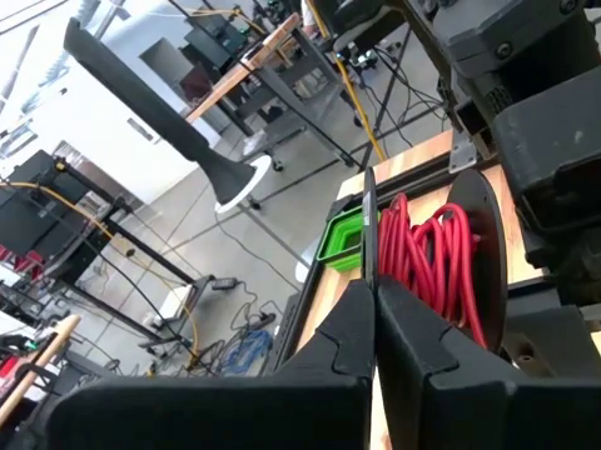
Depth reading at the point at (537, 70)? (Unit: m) 0.17
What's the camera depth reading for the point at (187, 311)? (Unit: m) 3.18
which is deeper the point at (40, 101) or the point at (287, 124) point at (40, 101)
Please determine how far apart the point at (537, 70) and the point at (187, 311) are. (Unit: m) 3.25
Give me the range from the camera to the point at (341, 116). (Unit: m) 3.72
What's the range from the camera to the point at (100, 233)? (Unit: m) 2.81
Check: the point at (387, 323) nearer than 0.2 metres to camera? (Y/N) Y.
